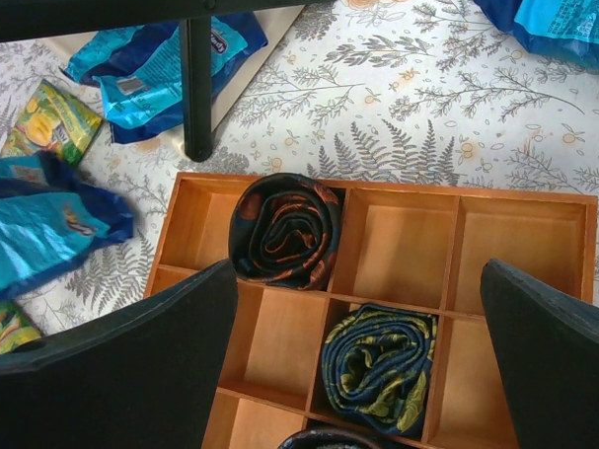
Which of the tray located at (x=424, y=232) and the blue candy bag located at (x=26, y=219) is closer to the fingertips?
The tray
